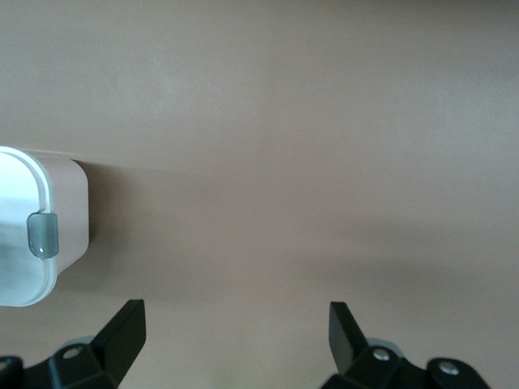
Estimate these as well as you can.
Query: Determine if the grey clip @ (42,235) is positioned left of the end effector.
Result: yes
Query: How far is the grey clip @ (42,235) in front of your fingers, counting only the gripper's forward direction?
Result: 271 mm forward.
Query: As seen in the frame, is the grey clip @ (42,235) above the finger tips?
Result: Yes.
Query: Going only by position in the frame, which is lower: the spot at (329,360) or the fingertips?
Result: The spot at (329,360).
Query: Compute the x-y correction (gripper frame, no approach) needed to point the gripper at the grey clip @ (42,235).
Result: 292 mm left, 27 mm down.
